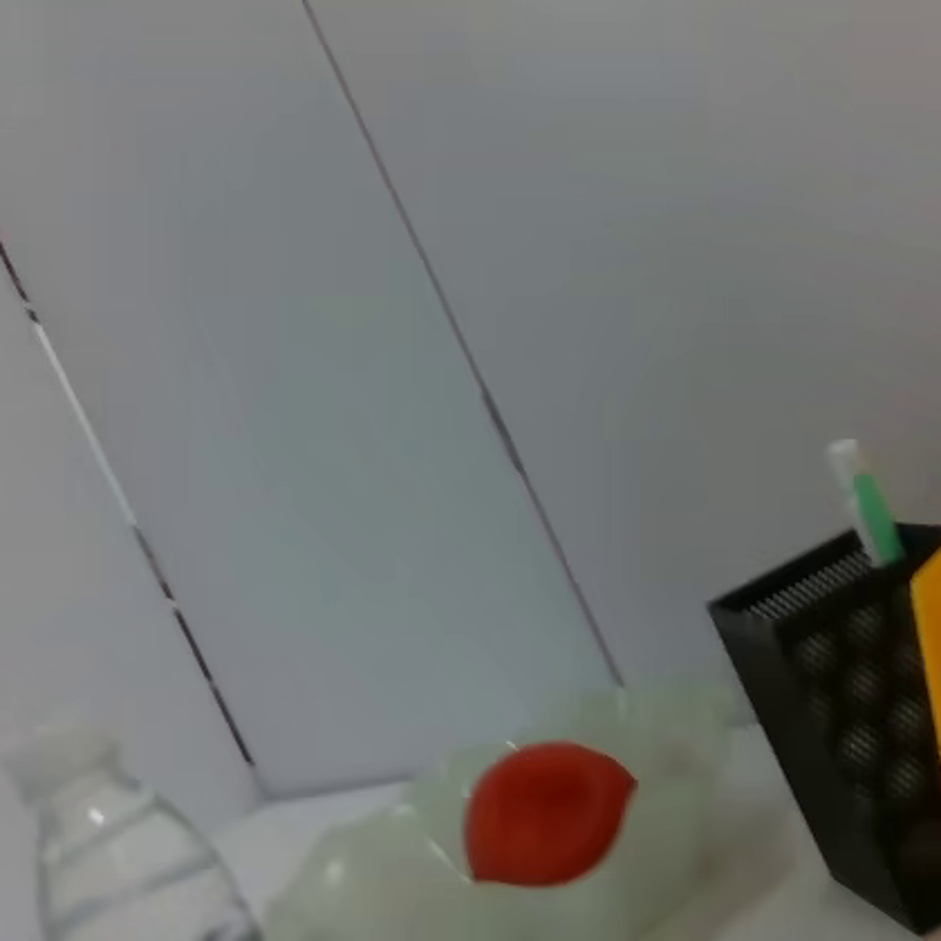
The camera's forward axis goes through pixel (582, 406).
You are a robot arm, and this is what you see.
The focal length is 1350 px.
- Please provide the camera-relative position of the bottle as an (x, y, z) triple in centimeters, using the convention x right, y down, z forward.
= -13.8, 14.3, 42.0
